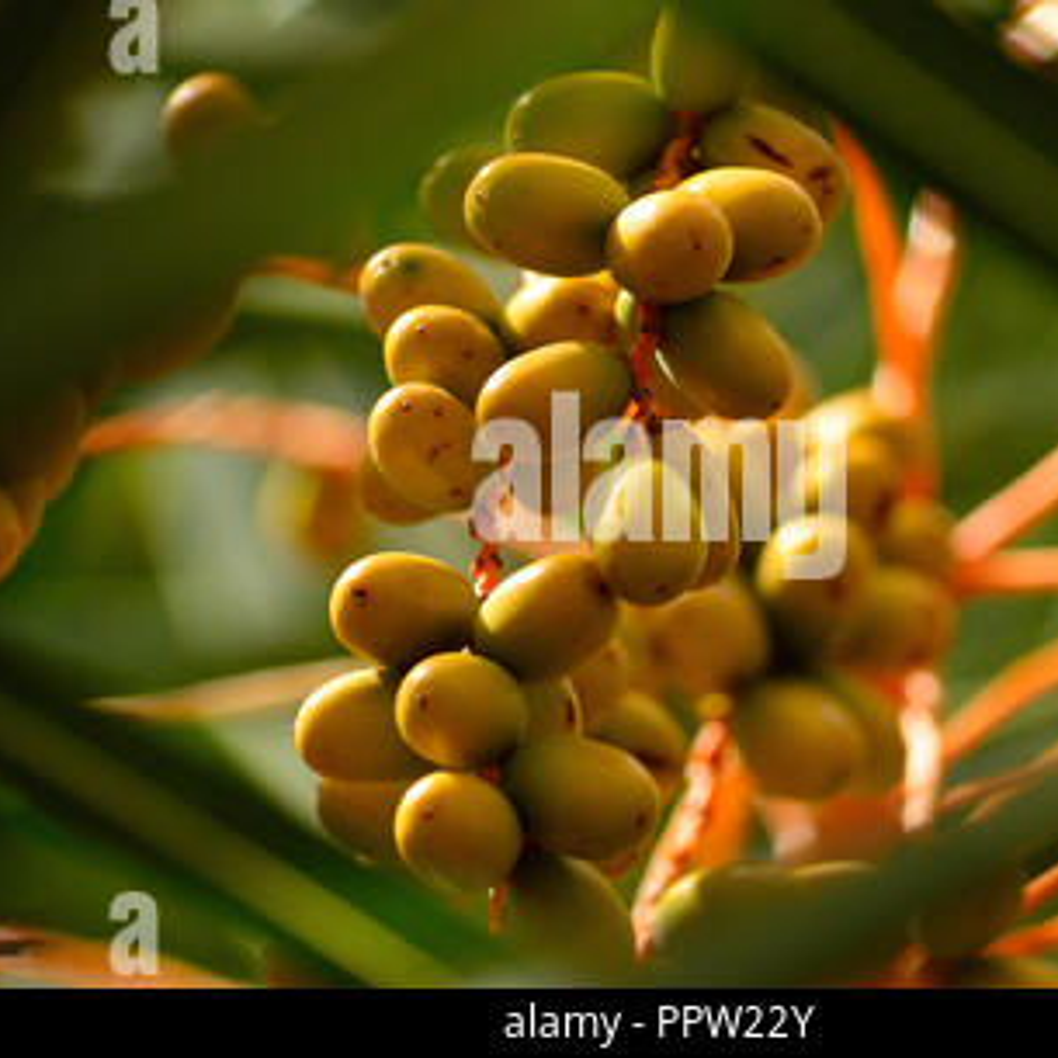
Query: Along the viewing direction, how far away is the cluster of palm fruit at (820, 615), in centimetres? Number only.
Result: 44.3
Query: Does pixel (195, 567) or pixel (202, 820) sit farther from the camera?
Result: pixel (195, 567)
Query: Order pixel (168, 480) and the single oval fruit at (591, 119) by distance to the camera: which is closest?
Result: single oval fruit at (591, 119)
